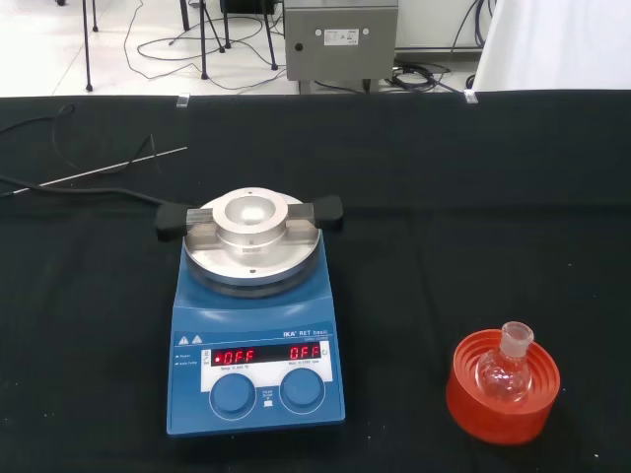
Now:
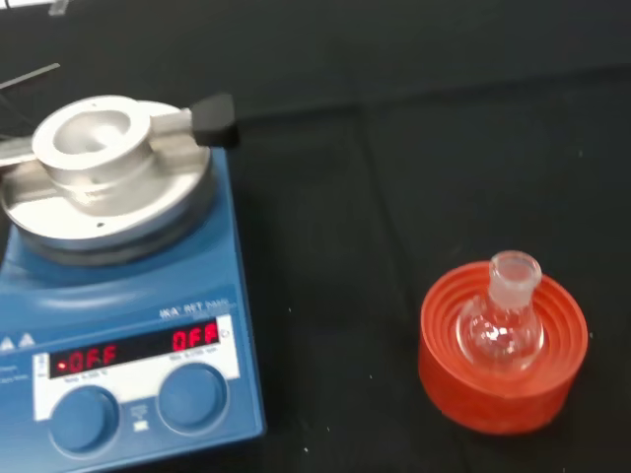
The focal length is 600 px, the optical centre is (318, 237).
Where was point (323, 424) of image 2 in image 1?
[381, 422]
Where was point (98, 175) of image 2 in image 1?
[253, 239]
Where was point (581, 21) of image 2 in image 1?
[579, 167]
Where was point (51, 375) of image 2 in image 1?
[212, 364]
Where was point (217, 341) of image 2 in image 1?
[319, 356]
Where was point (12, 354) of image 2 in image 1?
[187, 347]
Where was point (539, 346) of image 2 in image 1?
[528, 387]
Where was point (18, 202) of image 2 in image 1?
[195, 250]
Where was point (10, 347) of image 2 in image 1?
[185, 342]
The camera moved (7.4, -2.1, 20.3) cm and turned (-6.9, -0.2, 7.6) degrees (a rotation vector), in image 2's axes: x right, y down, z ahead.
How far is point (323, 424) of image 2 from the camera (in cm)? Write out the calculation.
Same point in image 1: (381, 422)
Lens distortion: small
Without the rotation = (381, 422) rotated by (6.9, 0.2, -7.6) degrees = (400, 336)
Disparity in y = 336 - 424 = -88 px
Pixels from centre = 336 - 237 = 99 px
Depth = (focal length · move down - pixels from centre · move ahead) / disparity = (600 · (-2.1) - 99 · 20.3) / (-88) = (-1260 - 2009.7) / (-88) = -3269.7 / (-88) = 37.2 cm
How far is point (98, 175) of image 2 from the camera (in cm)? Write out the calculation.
Same point in image 1: (253, 239)
Lens distortion: small
Without the rotation = (253, 239) rotated by (6.9, 0.2, -7.6) degrees = (251, 175)
Disparity in x = 251 - 98 = 153 px
Pixels from centre = 251 - 318 = -67 px
Depth = (focal length · move right - pixels from centre · move ahead) / disparity = (600 · 7.4 - (-67) · 20.3) / 153 = (4440 - (-1360.1)) / 153 = 5800.1 / 153 = 37.9 cm
